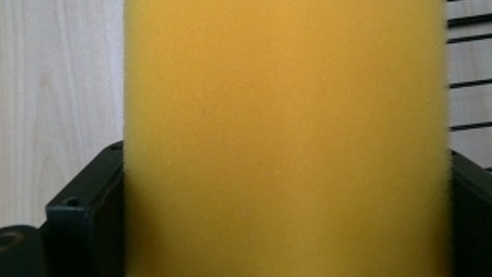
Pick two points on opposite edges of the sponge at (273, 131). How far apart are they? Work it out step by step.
Physical span ~ 6.6 cm
Endpoints: (125, 131), (444, 131)
Apparent span = 444 - 125 = 319 px
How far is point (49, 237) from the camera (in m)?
0.07
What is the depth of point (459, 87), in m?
0.18
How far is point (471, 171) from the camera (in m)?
0.08
